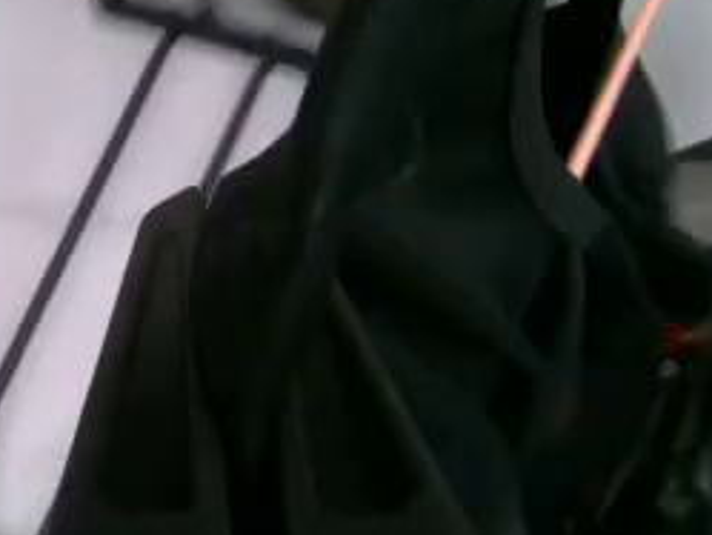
[request] Range to the surface at (30,462)?
[reply] approx. 1076 mm
[request] please estimate depth for the surface at (210,164)
[reply] approx. 1159 mm
[request] How far does the surface at (47,27) lie from the point of view of this shot?
[reply] approx. 1261 mm
